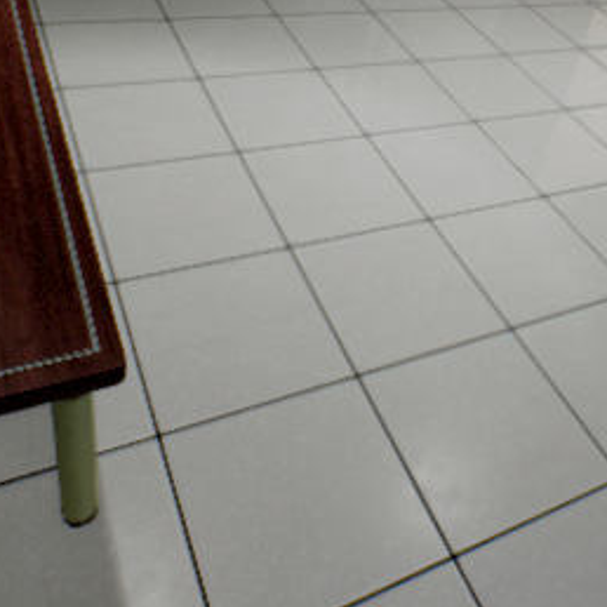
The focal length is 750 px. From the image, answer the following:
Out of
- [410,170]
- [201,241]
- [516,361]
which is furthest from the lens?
[410,170]

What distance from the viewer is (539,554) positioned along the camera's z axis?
176 cm

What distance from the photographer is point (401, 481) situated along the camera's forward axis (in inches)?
73.1

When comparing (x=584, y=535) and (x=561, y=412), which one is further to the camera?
(x=561, y=412)

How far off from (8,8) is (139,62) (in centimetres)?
90

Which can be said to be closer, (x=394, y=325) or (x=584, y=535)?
(x=584, y=535)

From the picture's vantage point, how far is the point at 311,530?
69.4 inches

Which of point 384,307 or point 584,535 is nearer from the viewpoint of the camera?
point 584,535

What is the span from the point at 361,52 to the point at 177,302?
167 cm

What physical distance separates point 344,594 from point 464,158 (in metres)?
1.65

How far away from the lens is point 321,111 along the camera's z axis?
2.88m

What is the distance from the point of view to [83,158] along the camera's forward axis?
252cm

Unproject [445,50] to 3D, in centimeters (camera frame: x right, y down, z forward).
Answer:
(68, -120, 338)

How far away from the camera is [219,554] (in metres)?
1.72

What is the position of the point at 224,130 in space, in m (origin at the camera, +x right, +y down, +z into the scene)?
(-0.28, -0.64, 2.72)

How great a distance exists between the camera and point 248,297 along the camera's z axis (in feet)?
7.19

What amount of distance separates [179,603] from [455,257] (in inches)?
48.8

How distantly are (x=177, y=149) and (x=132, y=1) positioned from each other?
1.13 meters

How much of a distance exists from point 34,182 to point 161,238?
707 mm

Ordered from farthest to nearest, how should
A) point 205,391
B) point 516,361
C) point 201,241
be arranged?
point 201,241
point 516,361
point 205,391

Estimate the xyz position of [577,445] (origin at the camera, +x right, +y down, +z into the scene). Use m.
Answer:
(0.71, 0.35, 1.96)

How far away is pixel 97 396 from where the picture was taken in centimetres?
194

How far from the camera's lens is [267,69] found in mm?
3053
